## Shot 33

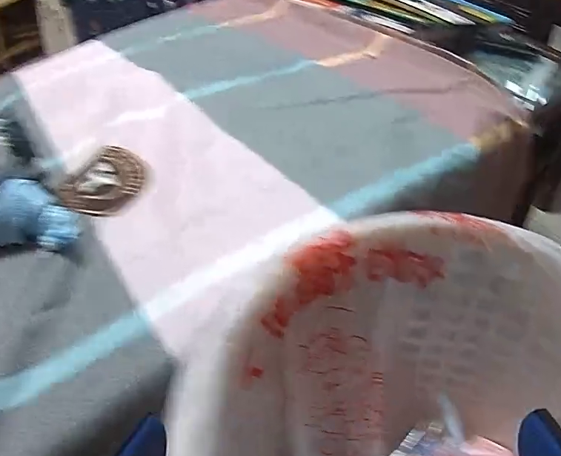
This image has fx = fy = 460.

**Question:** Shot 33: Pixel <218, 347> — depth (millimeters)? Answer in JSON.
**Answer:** {"value_mm": 202}

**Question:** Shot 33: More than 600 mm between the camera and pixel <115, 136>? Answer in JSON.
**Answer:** {"value": false}

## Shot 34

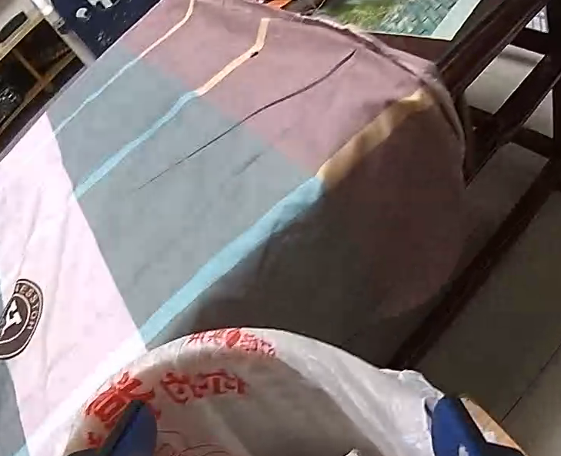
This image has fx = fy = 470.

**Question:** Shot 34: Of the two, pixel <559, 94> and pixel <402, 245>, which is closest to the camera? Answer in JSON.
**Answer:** {"value": "pixel <402, 245>"}

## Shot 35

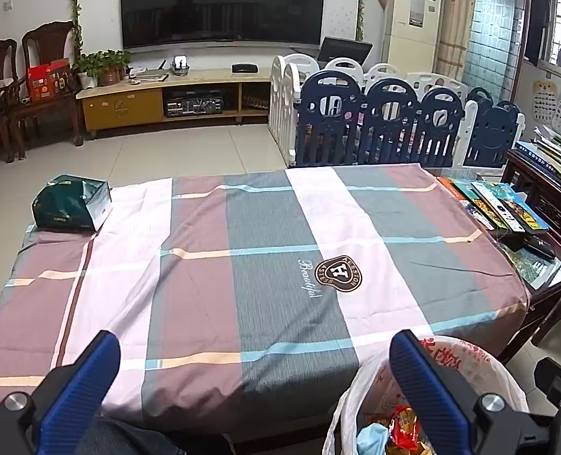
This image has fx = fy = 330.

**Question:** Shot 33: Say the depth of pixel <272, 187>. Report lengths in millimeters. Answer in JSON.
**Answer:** {"value_mm": 309}

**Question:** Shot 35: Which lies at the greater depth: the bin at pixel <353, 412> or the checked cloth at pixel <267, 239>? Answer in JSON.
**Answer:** {"value": "checked cloth"}

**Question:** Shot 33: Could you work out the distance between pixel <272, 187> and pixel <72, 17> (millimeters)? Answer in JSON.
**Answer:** {"value_mm": 1411}

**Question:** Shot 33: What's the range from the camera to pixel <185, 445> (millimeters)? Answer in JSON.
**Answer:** {"value_mm": 168}

